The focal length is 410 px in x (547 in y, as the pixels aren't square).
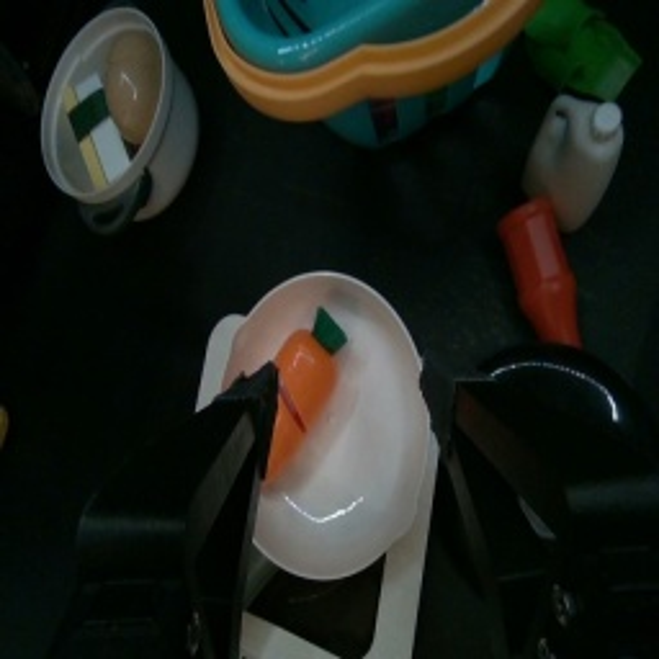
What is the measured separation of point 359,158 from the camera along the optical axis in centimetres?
33.2

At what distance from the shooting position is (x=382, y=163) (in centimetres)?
32.6

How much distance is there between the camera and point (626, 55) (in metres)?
0.242

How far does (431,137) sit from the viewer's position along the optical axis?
1.041ft

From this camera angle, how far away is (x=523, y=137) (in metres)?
0.297
